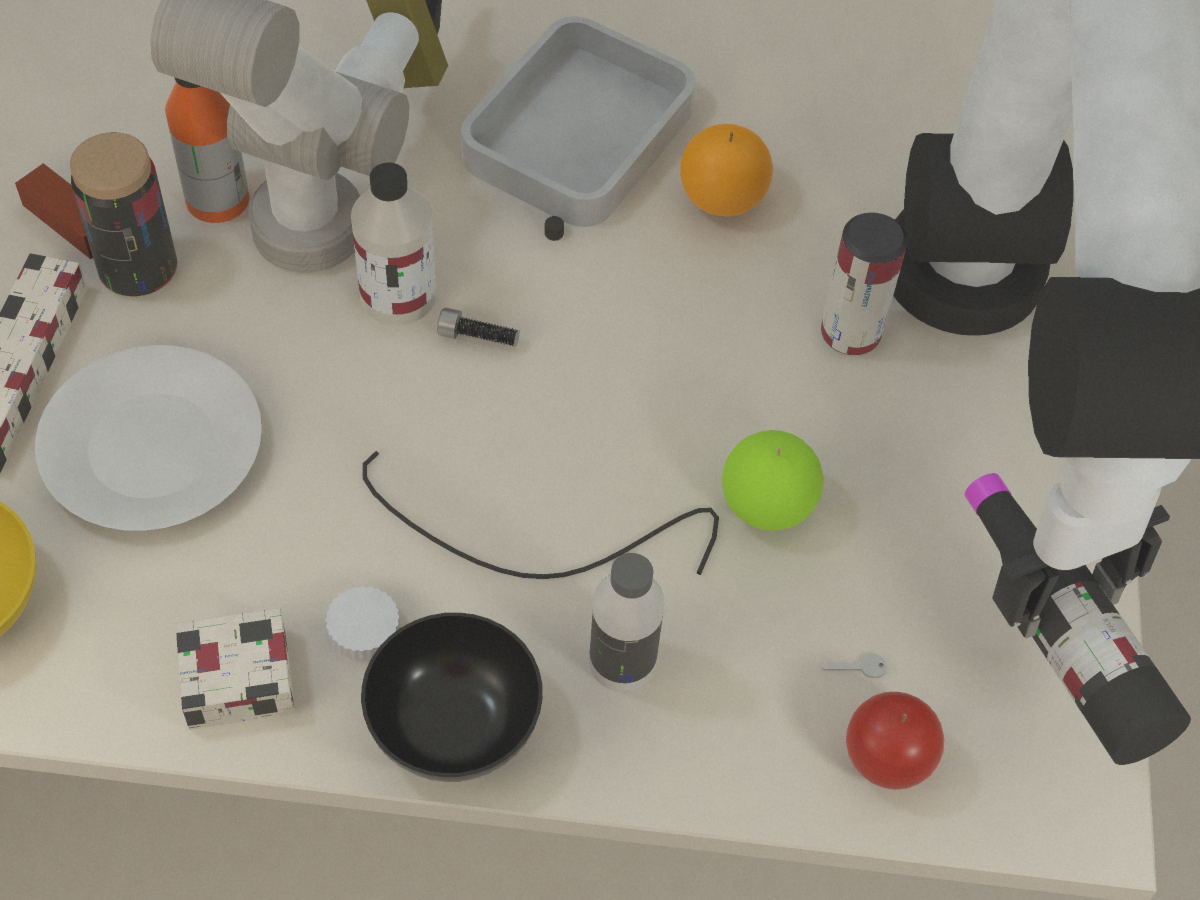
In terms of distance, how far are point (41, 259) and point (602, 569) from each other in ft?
1.81

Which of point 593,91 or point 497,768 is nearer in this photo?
point 497,768

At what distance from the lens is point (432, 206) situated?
1672 millimetres

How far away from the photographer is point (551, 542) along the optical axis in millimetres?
1485

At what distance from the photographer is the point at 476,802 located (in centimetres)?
136.1

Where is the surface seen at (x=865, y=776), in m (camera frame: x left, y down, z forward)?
(-0.195, 0.239, 1.355)

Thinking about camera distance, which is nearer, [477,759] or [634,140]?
[477,759]

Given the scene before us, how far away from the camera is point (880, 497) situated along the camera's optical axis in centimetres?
152.0

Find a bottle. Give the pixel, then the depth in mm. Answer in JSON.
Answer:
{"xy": [626, 625], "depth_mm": 1329}

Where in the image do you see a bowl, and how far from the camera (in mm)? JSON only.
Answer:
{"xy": [452, 696], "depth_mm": 1403}

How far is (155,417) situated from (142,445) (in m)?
0.03

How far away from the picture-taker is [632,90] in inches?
69.15

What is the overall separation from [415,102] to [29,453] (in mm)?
497

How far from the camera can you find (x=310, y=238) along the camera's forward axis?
1.60 meters

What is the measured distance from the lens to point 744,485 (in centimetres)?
145.0

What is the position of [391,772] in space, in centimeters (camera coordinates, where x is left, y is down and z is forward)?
(15.5, 23.9, 137.2)

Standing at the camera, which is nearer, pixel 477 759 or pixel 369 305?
pixel 477 759

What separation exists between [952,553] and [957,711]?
0.14m

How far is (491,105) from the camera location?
5.577 ft
